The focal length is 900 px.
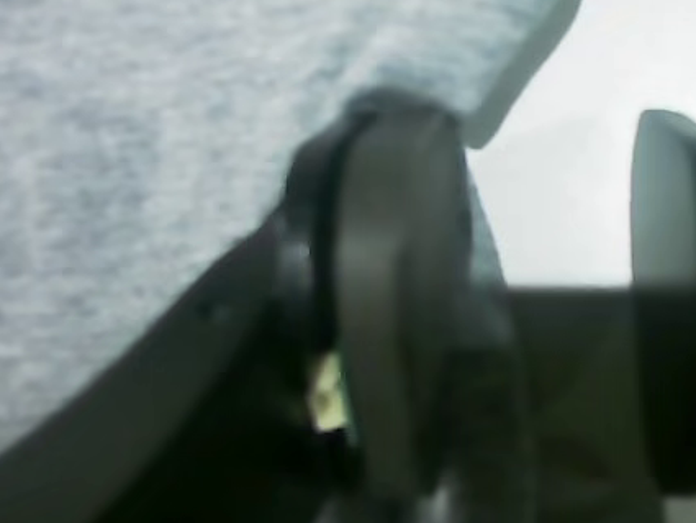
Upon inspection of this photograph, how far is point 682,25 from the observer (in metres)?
0.112

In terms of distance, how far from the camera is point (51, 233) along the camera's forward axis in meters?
0.147

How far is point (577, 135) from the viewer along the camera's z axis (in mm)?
116

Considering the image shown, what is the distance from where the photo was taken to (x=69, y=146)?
5.81 inches

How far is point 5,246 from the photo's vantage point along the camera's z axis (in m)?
0.150
